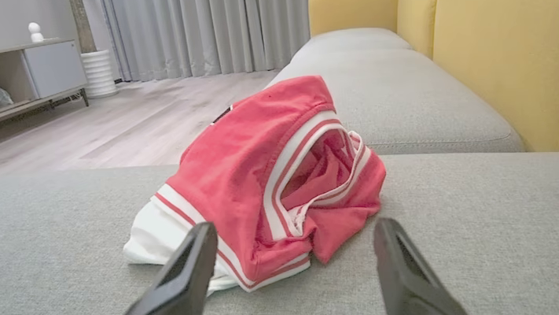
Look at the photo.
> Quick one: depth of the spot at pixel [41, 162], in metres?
1.940 m
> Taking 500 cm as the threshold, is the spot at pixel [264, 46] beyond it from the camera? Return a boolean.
false
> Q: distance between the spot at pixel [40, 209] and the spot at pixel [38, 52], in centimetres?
276.6 cm
